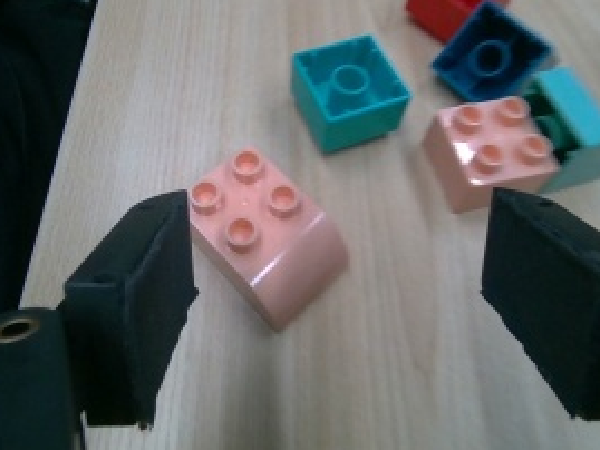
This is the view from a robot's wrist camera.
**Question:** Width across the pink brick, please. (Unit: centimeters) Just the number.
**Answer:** 3.2

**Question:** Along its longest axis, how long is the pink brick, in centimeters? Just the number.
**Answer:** 5.0

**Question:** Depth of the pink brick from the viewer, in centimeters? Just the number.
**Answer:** 14.0

